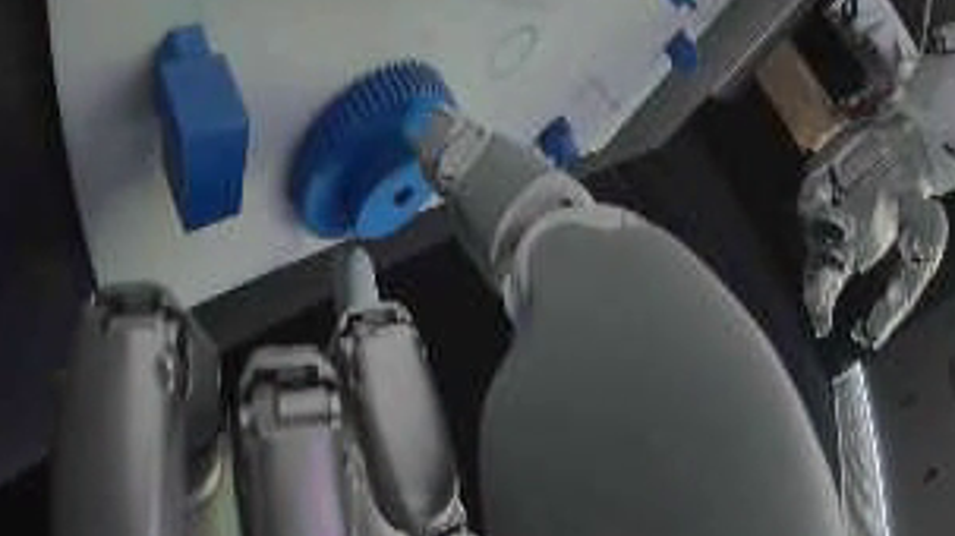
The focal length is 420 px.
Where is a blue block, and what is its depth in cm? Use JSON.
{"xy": [203, 118], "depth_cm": 5.9}
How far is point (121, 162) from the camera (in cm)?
7.5
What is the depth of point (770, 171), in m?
2.395
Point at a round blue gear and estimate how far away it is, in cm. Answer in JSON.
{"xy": [354, 171], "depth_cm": 12.2}
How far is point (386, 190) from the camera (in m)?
0.127
